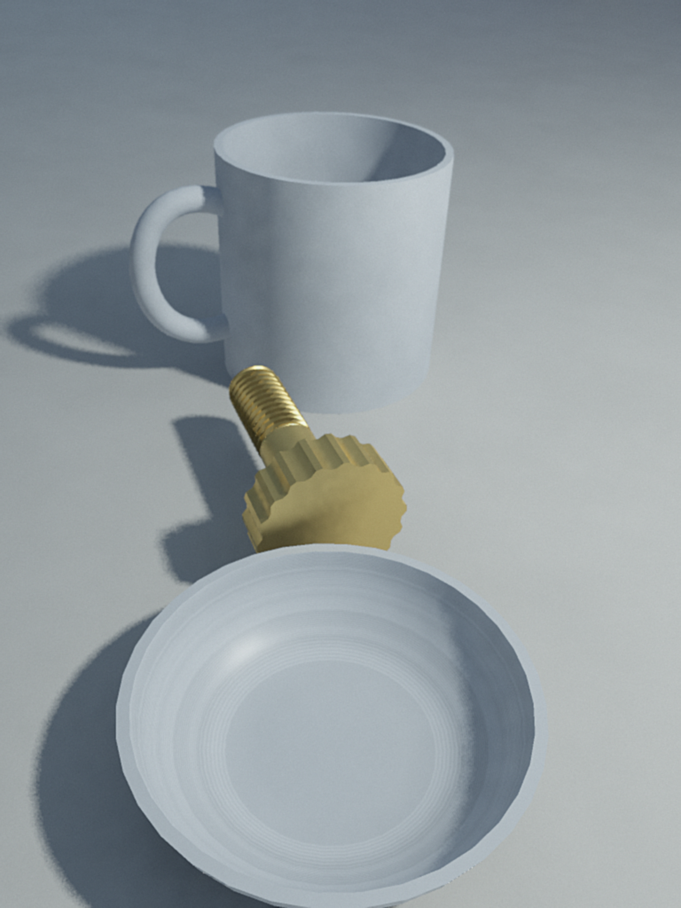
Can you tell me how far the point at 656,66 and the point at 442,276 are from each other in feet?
2.027

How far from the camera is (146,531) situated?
279mm

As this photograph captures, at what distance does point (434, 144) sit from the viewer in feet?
1.095

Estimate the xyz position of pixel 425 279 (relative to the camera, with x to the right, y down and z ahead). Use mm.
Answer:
(33, -68, 324)

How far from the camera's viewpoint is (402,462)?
31.5 centimetres

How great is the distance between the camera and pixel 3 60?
2.629 ft

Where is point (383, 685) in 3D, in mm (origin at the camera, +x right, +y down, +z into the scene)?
(12, 63, 228)

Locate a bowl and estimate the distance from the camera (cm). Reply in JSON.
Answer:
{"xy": [332, 727], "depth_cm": 21.6}

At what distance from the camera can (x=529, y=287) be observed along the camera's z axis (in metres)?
0.442

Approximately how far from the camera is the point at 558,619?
255 millimetres

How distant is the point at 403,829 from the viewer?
0.638 ft

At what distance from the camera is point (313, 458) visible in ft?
0.777

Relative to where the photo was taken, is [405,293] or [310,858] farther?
[405,293]

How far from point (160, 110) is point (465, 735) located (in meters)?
0.617

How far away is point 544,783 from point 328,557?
0.082m

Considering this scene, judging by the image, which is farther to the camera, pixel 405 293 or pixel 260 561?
pixel 405 293

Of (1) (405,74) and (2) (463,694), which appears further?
(1) (405,74)

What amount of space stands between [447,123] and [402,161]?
0.368m
